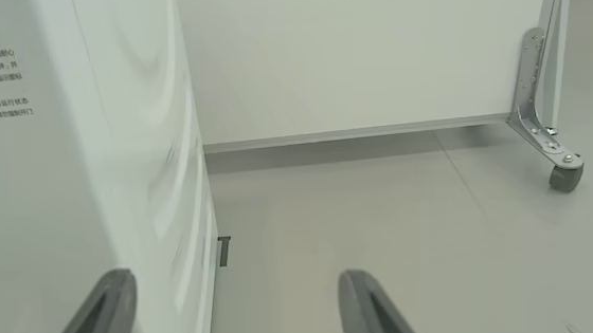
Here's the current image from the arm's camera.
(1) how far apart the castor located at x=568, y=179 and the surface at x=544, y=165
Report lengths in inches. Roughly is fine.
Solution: approx. 4 in
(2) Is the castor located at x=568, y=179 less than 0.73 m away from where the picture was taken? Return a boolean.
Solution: false
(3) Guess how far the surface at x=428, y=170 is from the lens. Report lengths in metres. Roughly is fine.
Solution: approx. 1.09 m
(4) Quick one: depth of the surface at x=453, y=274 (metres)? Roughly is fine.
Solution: approx. 0.81 m
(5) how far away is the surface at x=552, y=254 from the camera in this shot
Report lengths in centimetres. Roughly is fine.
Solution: approx. 84 cm
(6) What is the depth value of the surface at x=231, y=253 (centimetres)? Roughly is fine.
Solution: approx. 88 cm
